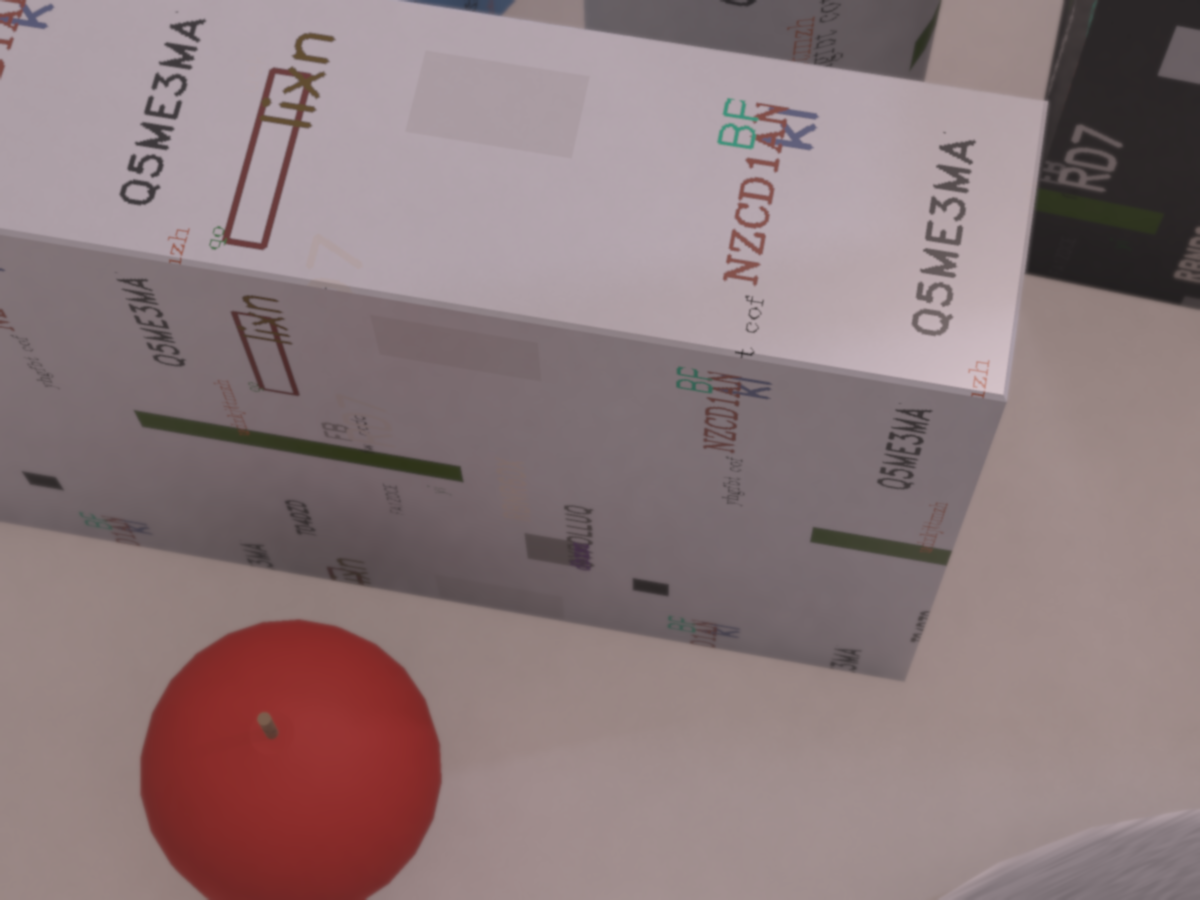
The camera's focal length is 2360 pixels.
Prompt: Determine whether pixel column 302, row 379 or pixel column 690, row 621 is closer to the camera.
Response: Pixel column 302, row 379.

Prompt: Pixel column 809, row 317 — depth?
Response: 37.3 centimeters.

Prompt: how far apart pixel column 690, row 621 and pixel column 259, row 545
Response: 9.4 centimeters.

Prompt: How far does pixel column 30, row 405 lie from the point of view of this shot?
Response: 45.3 centimeters.

